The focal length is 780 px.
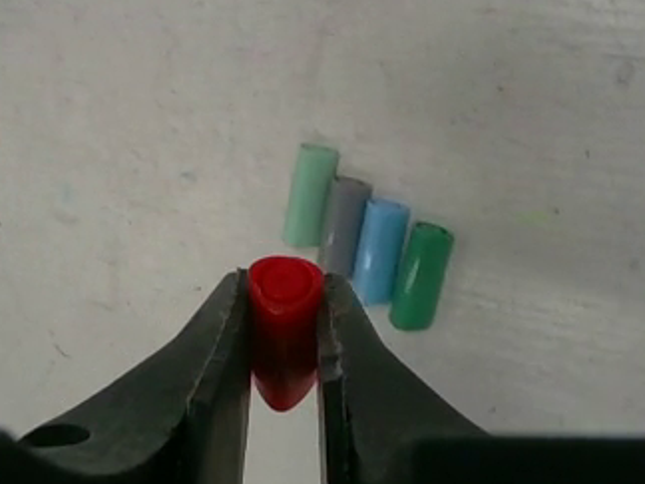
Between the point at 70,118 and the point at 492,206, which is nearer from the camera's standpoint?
the point at 492,206

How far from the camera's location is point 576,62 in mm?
201

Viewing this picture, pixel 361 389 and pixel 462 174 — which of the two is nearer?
pixel 361 389

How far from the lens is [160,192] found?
0.881ft

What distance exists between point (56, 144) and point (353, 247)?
125mm

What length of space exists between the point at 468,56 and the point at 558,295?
0.230 ft

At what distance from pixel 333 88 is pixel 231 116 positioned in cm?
3.7

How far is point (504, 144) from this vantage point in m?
0.213

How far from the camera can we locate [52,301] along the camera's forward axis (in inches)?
11.90

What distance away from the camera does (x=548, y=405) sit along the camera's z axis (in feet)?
0.734

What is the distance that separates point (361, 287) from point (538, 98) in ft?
0.241

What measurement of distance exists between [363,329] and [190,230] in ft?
0.528

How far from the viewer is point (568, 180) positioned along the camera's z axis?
208 millimetres

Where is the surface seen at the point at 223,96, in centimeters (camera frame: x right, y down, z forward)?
(-3.2, -4.7, 25.0)

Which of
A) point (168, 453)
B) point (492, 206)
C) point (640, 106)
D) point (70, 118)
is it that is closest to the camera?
point (168, 453)

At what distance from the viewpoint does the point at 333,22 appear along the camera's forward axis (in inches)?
8.97

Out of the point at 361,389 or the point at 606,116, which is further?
the point at 606,116

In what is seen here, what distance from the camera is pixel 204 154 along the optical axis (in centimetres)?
25.8

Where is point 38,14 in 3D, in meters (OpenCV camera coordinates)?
(-0.102, -0.082, 0.277)

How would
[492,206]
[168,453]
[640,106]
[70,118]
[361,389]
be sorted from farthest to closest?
[70,118] → [492,206] → [640,106] → [361,389] → [168,453]

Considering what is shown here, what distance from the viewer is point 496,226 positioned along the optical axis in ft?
0.719

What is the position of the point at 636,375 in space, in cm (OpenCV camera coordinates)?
(8.4, 3.6, 21.1)
